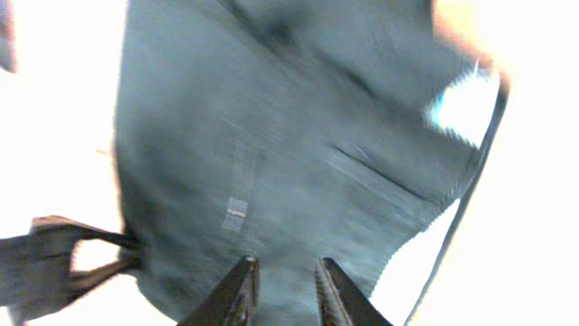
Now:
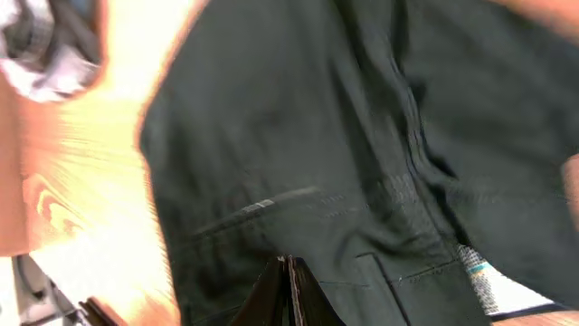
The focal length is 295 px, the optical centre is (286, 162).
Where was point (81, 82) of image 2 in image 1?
out of view
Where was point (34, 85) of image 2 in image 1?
out of view
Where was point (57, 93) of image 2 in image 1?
out of view
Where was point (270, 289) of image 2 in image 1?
on the gripper
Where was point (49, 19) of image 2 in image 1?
out of view
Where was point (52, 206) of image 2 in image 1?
out of view
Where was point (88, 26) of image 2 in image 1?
out of view
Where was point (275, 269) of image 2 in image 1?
on the gripper
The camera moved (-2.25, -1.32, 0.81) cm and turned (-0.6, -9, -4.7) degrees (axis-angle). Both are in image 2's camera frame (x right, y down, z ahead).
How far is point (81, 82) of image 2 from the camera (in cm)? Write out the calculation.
Match in image 1: out of view, so can't triangulate
Depth by eye ≈ 41.0 cm
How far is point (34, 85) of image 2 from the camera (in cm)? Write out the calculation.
Match in image 1: out of view, so can't triangulate
Depth by eye ≈ 43.1 cm
